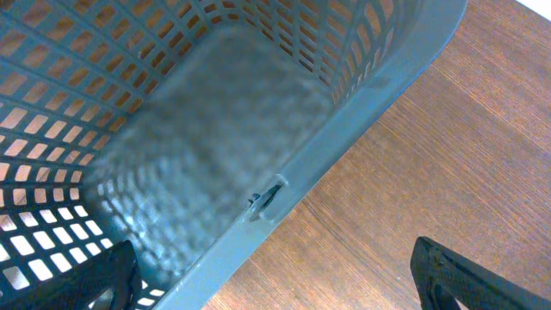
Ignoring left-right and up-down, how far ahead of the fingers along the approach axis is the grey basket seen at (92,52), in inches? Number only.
9.3
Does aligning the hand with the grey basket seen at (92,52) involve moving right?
no
